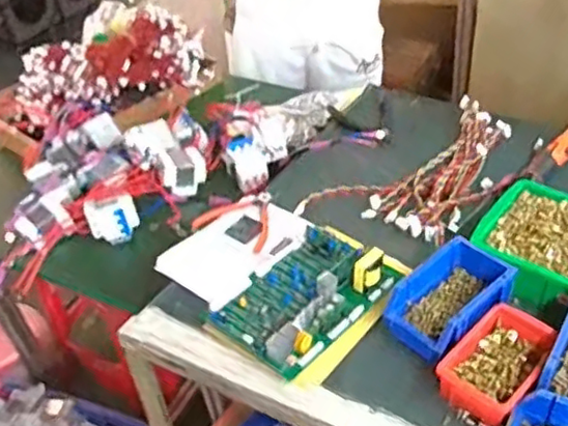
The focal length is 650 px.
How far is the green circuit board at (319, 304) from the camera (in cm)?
89.8
